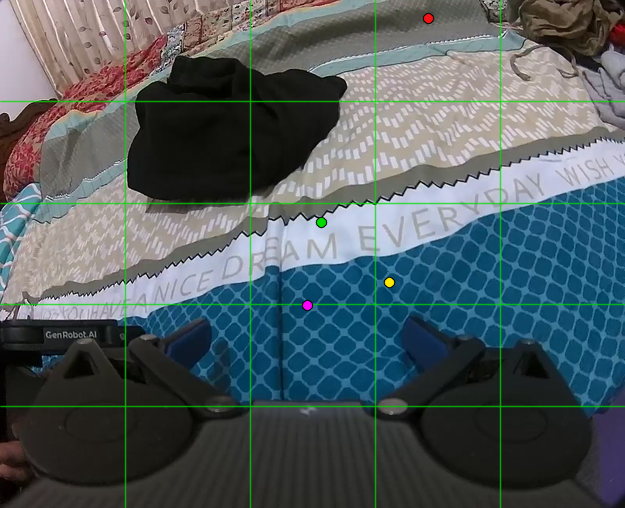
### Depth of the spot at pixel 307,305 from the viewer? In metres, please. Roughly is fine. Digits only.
0.16

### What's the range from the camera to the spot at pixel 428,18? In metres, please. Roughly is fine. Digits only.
0.42

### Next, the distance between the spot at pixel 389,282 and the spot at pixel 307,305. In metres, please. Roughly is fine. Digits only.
0.05

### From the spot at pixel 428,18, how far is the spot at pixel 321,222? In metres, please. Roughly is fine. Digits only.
0.57

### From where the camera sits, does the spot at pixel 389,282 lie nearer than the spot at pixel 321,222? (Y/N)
Y

